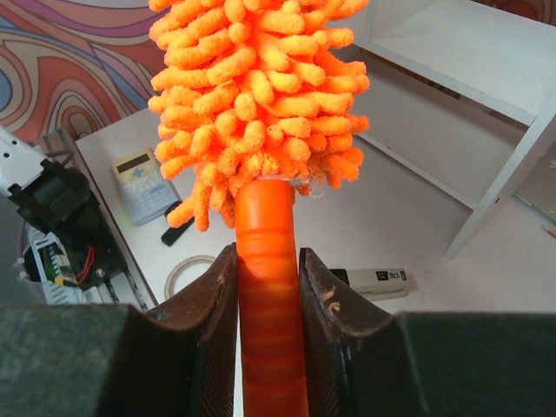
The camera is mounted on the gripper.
Question: Figure out the distance from the fingertips to the ribbed orange handle. Answer in millimetres. Just the number.
Answer: 47

